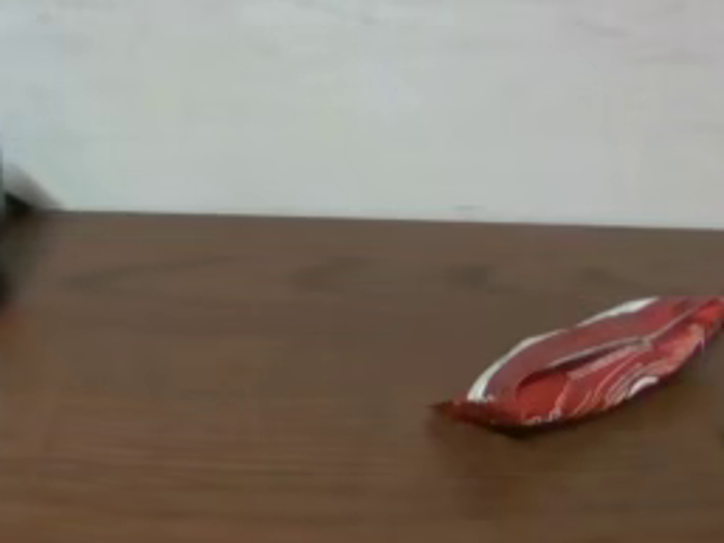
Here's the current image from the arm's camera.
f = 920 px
I'd like the distance from the camera to the surface at (x=446, y=116).
[1] 60.0 centimetres
[2] 105.5 centimetres
Answer: 1
Is the surface at (x=469, y=389) more remote from the camera than the surface at (x=291, y=268)?
[1] No
[2] Yes
Answer: 1
Can you measure the surface at (x=184, y=60) to the surface at (x=370, y=240)?
[1] 32.2 centimetres
[2] 16.2 centimetres
Answer: 2
the surface at (x=238, y=341) or the surface at (x=505, y=130) nearer to camera
[1] the surface at (x=505, y=130)
[2] the surface at (x=238, y=341)
Answer: 2
